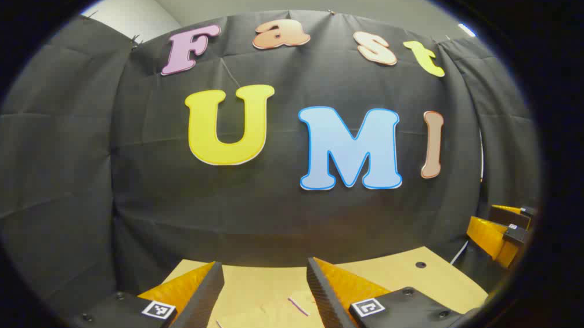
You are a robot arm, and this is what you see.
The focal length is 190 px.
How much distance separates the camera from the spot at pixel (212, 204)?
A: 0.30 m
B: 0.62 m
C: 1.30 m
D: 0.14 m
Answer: B
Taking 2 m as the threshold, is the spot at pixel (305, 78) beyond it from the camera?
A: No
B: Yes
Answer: A
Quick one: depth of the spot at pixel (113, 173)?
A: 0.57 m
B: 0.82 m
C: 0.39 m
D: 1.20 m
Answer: A
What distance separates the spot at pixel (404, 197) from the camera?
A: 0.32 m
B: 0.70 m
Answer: B
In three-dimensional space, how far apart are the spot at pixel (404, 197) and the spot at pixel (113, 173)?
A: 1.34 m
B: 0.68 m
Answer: A
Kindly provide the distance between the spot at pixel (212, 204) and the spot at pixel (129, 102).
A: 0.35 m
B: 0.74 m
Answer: B
